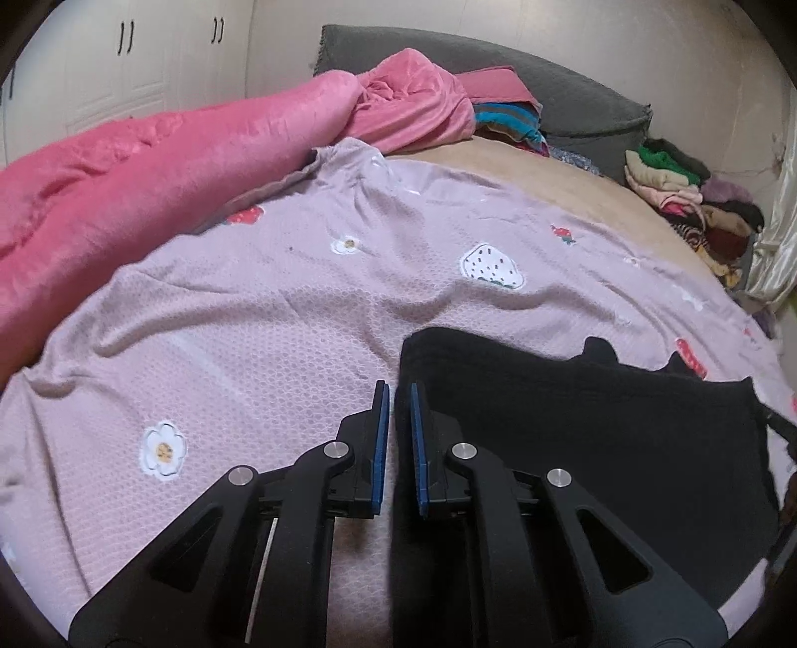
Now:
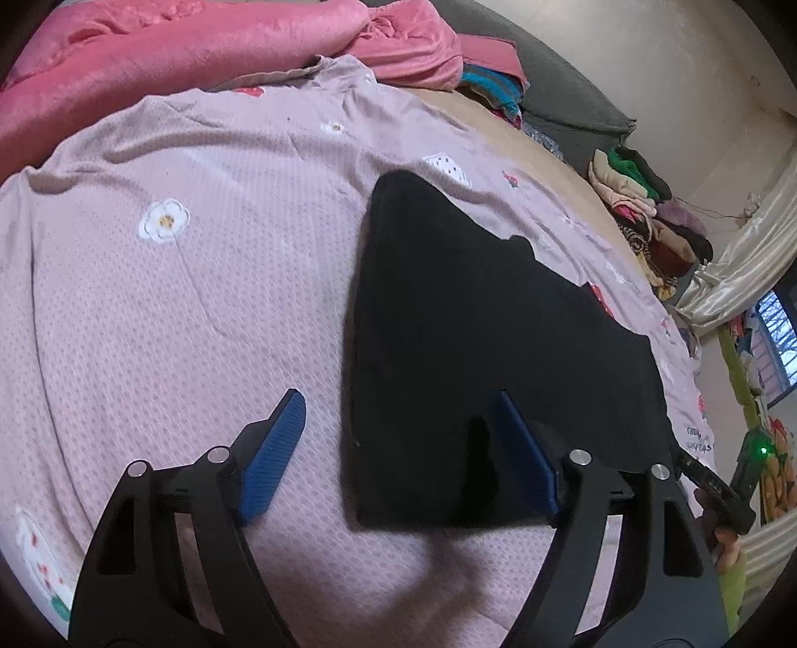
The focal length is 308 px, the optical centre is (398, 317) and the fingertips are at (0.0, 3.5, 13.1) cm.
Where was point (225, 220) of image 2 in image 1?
[227, 446]
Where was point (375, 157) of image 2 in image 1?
[395, 302]
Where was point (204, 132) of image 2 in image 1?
[185, 311]
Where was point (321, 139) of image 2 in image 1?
[321, 291]
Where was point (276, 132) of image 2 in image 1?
[266, 292]
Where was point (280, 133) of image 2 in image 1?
[270, 294]
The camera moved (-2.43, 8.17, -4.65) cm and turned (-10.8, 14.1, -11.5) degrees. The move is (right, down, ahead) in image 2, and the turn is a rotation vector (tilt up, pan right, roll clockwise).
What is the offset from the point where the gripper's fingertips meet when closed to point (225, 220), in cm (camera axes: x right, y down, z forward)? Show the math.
In image 1: (227, 446)
Lens distortion: too large to triangulate
Estimated depth ≈ 16.1 cm
Right of the camera ≈ -10.6 cm
Down from the camera ≈ -6.0 cm
From the fingertips = (right, down, depth) - fingertips = (-10.6, -6.0, 16.1) - (0.0, 3.5, 13.1) = (-10.6, -9.5, 3.0) cm
Between the fingers? no
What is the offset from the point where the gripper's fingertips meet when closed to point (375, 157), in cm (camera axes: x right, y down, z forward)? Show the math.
In image 1: (395, 302)
Lens distortion: too large to triangulate
Estimated depth ≈ 23.0 cm
Right of the camera ≈ -1.8 cm
Down from the camera ≈ -13.2 cm
From the fingertips = (right, down, depth) - fingertips = (-1.8, -13.2, 23.0) - (0.0, 3.5, 13.1) = (-1.8, -16.7, 9.9) cm
Between the fingers? no
